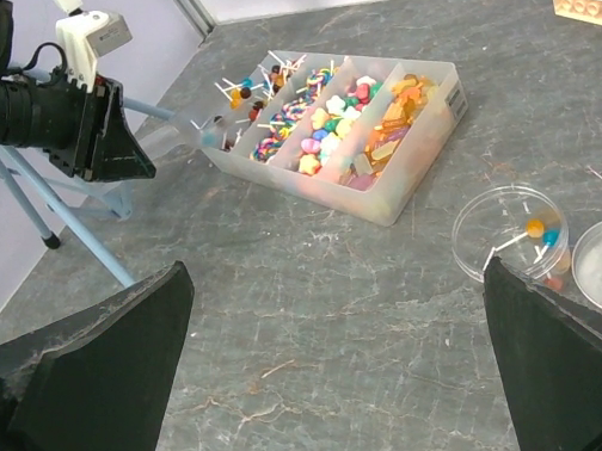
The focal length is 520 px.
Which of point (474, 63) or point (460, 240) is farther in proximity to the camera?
point (474, 63)

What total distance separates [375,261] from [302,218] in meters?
0.114

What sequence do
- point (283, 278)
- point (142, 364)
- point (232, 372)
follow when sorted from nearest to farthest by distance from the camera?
point (142, 364) < point (232, 372) < point (283, 278)

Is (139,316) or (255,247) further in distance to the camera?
(255,247)

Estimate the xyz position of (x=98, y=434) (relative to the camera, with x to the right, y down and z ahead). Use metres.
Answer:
(-0.036, 0.038, 0.097)

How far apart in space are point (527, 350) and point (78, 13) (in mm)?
498

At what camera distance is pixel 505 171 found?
1.529 feet

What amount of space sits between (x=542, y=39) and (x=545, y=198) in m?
0.223

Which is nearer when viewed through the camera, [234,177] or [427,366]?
[427,366]

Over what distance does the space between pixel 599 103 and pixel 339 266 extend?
0.943 feet

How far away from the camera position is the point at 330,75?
0.632m

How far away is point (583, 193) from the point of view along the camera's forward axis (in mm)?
413

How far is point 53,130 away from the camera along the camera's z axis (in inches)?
18.61

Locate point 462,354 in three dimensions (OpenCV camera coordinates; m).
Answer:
(0.125, 0.100, 0.390)

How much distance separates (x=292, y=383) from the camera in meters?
0.452

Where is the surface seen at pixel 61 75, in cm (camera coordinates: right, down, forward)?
(-21.9, -13.8, 48.8)

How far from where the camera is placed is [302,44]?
0.781 m

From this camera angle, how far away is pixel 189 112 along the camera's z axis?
827 mm

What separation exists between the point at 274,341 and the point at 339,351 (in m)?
0.071

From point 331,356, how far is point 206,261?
0.215 meters

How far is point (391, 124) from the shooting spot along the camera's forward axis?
1.757 feet

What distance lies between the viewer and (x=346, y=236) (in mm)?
517

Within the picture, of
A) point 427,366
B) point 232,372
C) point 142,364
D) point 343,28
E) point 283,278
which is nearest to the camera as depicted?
point 142,364
